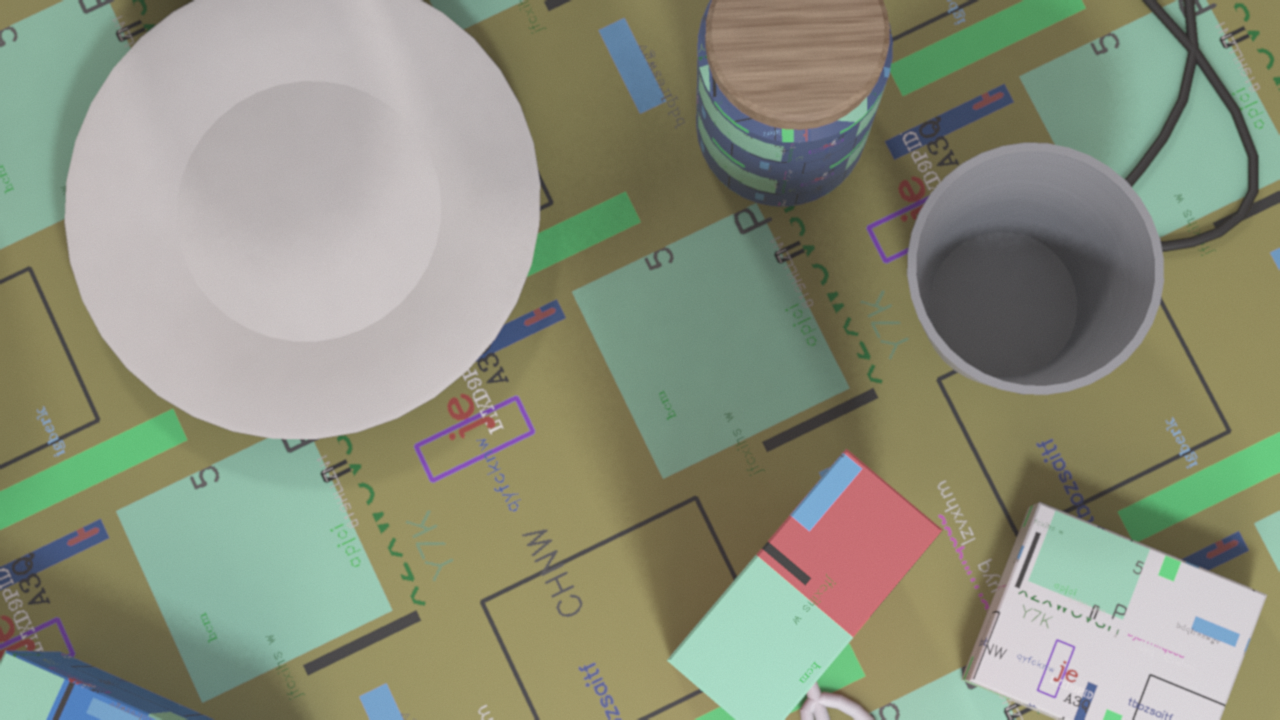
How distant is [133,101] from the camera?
860mm

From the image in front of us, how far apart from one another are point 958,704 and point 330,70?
1.134 ft

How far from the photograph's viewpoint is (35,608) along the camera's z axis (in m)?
0.85

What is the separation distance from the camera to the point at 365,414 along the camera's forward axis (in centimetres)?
83.8

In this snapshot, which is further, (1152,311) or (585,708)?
(585,708)

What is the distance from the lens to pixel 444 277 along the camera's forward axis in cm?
85.5

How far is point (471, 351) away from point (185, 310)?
0.11m

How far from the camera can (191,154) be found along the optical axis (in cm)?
86.8

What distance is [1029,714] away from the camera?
2.741 feet

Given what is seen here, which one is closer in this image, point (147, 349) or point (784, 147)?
point (784, 147)

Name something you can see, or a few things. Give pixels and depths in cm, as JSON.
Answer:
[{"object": "jar", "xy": [789, 93], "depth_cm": 73.5}, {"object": "cup", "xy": [1035, 269], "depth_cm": 85.5}]

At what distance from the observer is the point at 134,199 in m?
0.86

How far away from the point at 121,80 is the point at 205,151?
0.04 m

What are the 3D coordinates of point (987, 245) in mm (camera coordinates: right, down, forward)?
(135, -44, 856)

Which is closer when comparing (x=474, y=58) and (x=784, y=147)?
(x=784, y=147)

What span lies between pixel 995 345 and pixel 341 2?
0.941ft

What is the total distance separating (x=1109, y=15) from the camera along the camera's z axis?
87.2 cm

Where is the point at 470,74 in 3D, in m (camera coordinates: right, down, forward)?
(-0.066, -0.111, 0.857)
